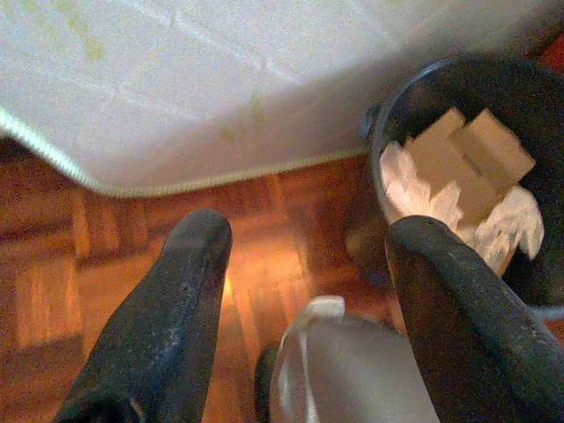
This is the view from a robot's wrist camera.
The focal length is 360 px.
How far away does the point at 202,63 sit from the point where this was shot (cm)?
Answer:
34.4 centimeters
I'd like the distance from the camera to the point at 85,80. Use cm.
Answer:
32.5 centimeters
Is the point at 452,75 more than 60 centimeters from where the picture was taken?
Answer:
No
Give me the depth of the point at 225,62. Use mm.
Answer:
351 millimeters
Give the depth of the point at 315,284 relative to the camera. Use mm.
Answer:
602 millimeters
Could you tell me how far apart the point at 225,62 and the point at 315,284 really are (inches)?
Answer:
15.0 inches
